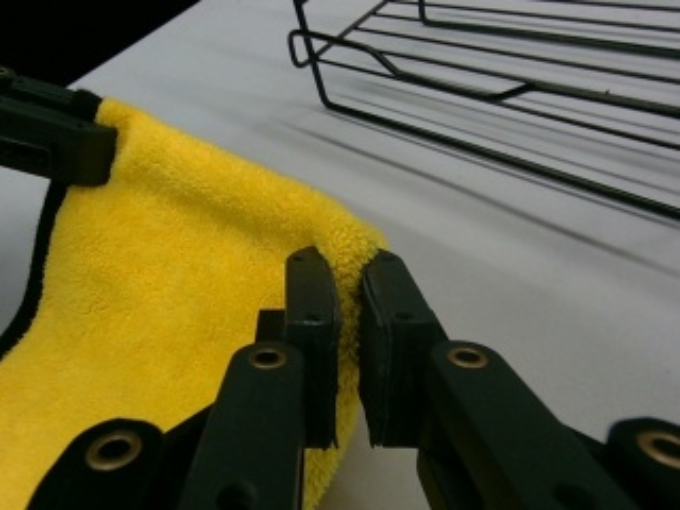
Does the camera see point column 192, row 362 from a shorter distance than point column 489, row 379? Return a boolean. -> false
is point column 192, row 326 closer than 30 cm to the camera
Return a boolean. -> true
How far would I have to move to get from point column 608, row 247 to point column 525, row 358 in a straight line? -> 6.0 cm
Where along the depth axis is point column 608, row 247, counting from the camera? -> 18.8 cm
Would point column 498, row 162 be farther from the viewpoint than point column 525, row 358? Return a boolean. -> true
